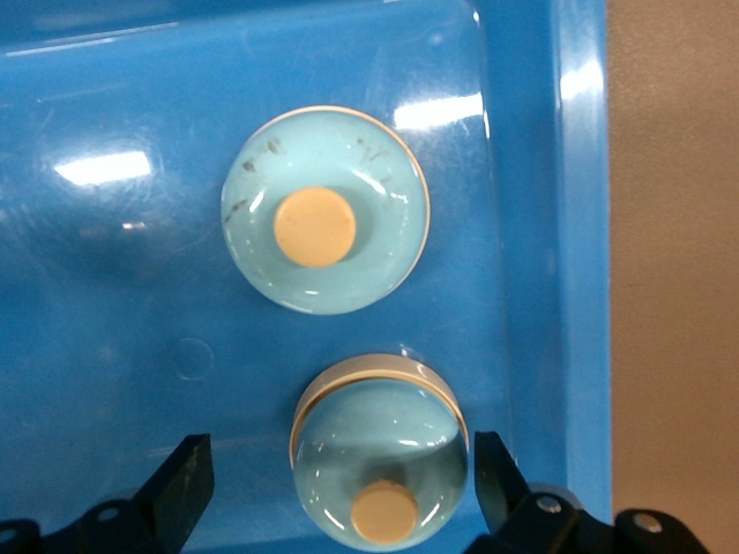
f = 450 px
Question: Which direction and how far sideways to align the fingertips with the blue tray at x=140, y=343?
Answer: Roughly 73 mm to the left.

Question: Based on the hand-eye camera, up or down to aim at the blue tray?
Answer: It has to go up to point at the blue tray.

